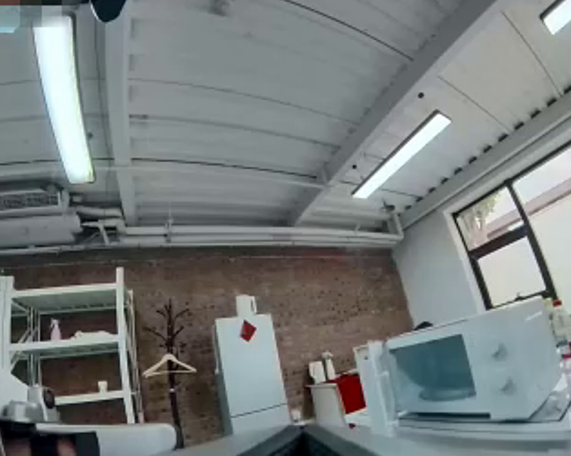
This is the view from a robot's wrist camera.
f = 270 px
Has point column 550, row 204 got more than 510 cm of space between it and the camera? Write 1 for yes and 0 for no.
0
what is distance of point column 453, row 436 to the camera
roughly 43 cm
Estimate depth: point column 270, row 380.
roughly 203 cm
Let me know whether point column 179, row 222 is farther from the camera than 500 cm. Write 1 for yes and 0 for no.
0
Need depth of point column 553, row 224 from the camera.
roughly 233 cm
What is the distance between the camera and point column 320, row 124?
roughly 235 cm
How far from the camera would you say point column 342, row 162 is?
roughly 256 cm
